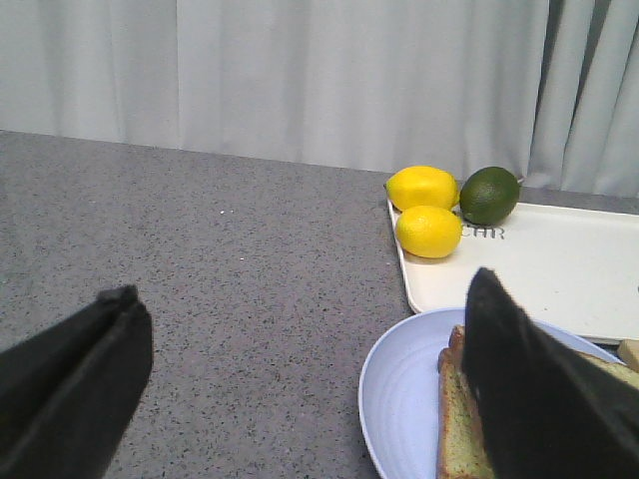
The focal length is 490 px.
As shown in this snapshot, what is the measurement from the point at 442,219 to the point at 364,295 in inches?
4.71

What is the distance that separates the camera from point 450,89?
2.273ft

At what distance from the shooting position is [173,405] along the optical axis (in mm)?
340

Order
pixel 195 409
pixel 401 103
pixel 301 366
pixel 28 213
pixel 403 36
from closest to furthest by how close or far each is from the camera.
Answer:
pixel 195 409
pixel 301 366
pixel 28 213
pixel 403 36
pixel 401 103

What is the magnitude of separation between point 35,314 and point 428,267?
36.8 centimetres

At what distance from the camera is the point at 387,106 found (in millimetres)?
711

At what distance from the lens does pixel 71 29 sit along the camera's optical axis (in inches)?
26.70

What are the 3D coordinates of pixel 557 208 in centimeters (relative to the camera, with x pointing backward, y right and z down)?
(-66.4, 31.9, -1.3)

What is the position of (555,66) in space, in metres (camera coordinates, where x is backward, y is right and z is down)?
(-0.669, 0.319, -0.205)

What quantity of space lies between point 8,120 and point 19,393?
32.52 inches

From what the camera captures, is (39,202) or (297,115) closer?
(39,202)

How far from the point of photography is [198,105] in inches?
28.14

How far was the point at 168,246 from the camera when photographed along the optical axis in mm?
512

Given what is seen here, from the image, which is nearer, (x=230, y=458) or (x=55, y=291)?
(x=230, y=458)

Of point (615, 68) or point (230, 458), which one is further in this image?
point (615, 68)

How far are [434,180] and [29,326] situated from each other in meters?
0.439

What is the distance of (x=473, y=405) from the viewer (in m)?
0.334

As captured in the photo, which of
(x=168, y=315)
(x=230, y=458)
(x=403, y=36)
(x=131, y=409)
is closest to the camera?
(x=131, y=409)

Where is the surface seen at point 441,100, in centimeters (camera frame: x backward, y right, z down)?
(-70.1, 17.3, -16.7)

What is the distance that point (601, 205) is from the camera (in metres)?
0.723

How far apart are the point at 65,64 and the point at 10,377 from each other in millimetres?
754

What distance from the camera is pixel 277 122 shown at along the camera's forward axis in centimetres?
72.6
